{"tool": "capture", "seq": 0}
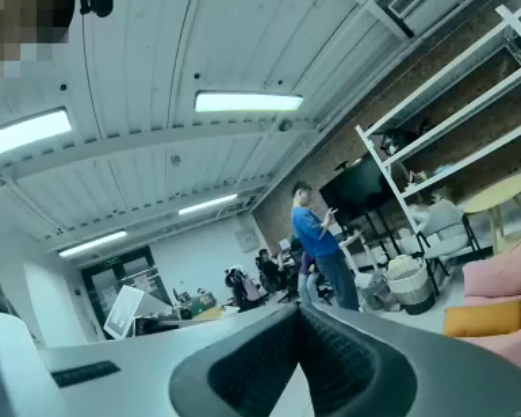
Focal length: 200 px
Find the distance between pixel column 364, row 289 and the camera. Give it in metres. Approx. 2.05m.
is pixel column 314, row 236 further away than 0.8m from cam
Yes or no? Yes.
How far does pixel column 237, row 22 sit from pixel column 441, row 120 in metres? Approx. 2.56m.
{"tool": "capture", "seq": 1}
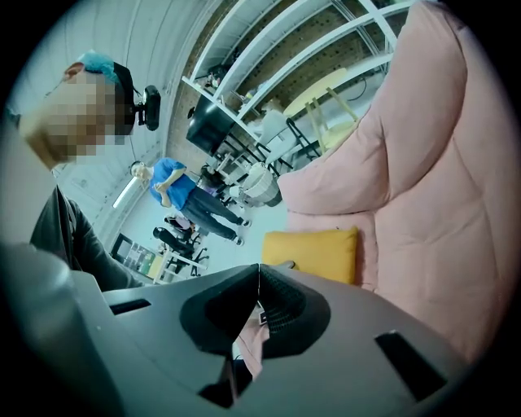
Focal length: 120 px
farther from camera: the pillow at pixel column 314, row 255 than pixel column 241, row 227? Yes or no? No.
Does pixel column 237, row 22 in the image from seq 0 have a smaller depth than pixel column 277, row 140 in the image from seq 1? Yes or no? Yes.
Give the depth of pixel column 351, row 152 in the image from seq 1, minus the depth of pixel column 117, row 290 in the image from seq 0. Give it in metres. -4.45m.
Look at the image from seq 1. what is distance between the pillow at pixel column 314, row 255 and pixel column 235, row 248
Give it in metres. Approx. 1.55m.
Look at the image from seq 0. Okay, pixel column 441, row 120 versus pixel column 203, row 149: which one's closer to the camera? Pixel column 441, row 120.
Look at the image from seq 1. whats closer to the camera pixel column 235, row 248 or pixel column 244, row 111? Pixel column 244, row 111.
